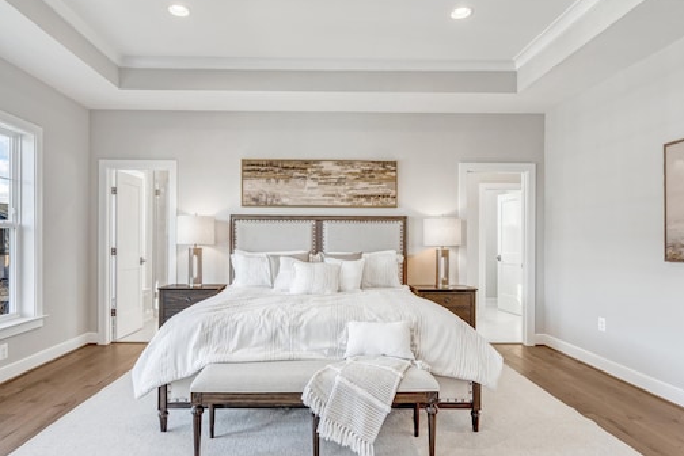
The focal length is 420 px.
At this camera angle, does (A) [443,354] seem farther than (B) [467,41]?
No

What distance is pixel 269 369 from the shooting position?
89.3 inches

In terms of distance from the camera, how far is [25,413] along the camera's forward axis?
9.03ft

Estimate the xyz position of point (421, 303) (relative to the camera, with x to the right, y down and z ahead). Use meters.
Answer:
(0.60, 0.58, 3.19)

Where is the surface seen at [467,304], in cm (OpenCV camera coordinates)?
(132, 82, 445)

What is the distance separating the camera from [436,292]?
175 inches

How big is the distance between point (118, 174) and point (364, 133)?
2.95 m

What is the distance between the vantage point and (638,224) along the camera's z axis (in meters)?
3.68

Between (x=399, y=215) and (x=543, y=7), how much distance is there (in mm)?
2391

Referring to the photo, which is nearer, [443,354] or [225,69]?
[443,354]

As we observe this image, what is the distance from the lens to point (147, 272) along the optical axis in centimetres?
626

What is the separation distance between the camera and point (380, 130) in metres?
4.96

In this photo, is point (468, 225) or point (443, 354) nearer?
point (443, 354)

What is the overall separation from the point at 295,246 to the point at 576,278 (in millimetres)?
3038

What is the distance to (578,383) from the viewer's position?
11.9 feet

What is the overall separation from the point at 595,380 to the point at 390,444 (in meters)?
2.33

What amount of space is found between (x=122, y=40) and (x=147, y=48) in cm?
23

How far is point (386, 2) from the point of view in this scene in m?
3.19

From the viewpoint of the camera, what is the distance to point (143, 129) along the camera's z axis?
15.8ft

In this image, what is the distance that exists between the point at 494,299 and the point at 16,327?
7740mm

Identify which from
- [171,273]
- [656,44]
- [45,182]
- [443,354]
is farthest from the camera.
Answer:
[171,273]

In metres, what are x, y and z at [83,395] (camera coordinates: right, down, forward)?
(-2.01, 1.30, 3.10)

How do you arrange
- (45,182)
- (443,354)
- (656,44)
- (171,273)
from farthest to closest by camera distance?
(171,273) > (45,182) > (656,44) > (443,354)
